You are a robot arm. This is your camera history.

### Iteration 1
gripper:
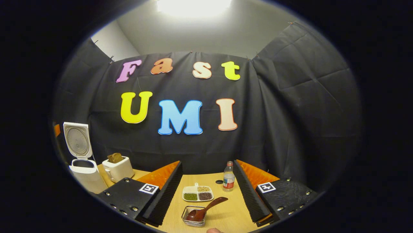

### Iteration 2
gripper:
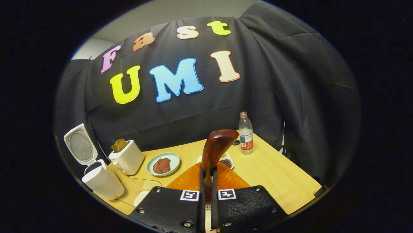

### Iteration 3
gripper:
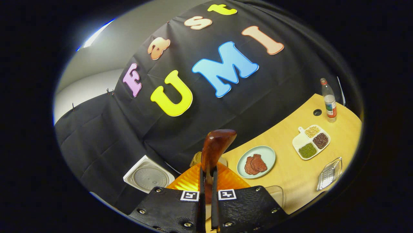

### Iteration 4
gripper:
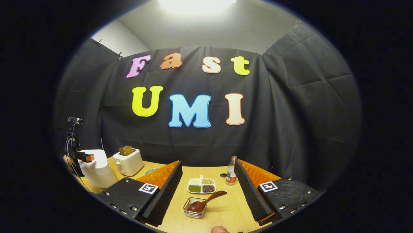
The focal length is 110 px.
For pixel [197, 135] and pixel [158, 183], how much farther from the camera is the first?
I'd say 762 mm.
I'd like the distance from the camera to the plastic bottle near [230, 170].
I'd estimate 467 mm.
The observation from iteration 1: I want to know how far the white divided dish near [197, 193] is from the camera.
Close to 402 mm.
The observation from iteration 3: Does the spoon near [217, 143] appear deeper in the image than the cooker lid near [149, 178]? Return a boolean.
false
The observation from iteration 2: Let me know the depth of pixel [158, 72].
Close to 640 mm.
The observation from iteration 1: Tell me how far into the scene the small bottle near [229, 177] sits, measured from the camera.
It's about 420 mm away.
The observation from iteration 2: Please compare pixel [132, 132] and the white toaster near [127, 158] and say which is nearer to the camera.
The white toaster near [127, 158] is the nearer one.
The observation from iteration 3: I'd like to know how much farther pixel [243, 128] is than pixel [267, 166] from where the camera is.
Looks like 323 mm.
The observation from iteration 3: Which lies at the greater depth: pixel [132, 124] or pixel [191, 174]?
That's pixel [132, 124].
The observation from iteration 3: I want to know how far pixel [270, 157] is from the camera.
Around 392 mm.
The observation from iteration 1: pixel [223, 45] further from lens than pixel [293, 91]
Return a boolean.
true
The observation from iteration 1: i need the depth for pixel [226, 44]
The depth is 1680 mm.
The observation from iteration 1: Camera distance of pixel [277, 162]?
The camera is 542 mm from pixel [277, 162].
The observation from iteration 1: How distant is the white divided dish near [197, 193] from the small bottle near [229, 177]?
Around 197 mm.
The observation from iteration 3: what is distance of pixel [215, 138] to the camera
That's 88 mm.
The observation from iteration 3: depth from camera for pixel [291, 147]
About 337 mm from the camera.
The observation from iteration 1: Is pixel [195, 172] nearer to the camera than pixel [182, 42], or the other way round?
The closer one is pixel [195, 172].
